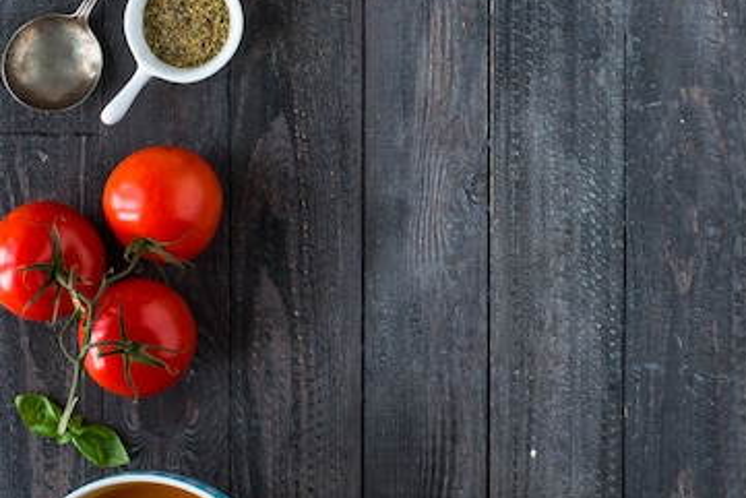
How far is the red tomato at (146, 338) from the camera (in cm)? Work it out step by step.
Opposite edges: (139, 277), (139, 400)
True size ~ 10.6 cm
Size in the image = 400 - 277 = 123 px
Focal length ~ 1280 px
Distance = focal length * true size / size in the image = 1280 * 10.6 / 123 = 110.3 cm
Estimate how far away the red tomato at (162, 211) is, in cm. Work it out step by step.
Opposite edges: (101, 202), (223, 202)
True size ~ 10.6 cm
Size in the image = 223 - 101 = 122 px
Distance = focal length * true size / size in the image = 1280 * 10.6 / 122 = 111.2 cm
